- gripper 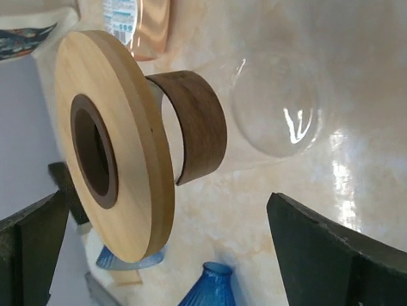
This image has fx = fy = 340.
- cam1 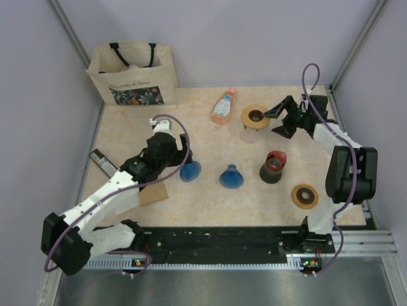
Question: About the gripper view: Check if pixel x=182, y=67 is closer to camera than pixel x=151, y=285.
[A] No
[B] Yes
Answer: [B]

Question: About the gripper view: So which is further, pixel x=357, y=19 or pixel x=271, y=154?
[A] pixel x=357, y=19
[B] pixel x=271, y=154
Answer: [B]

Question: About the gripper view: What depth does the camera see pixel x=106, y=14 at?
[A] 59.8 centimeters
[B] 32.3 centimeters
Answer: [B]

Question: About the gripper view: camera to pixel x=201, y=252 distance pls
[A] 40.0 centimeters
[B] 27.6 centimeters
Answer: [A]

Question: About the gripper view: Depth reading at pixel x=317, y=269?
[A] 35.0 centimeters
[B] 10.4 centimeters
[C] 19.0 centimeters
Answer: [B]

